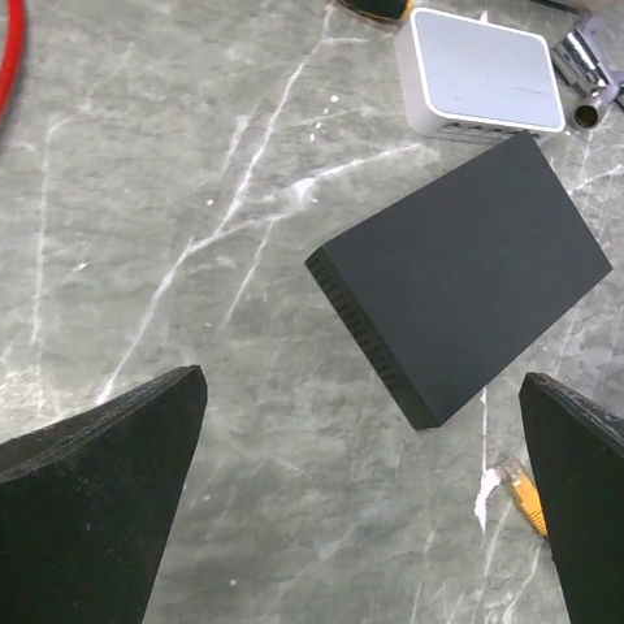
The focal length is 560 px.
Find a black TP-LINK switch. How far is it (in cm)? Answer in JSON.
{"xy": [459, 272], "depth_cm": 28.3}
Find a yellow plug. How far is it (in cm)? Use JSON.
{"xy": [512, 467], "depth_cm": 30.0}
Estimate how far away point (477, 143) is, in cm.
34.3
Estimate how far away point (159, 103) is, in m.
0.259
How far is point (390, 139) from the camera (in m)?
0.314
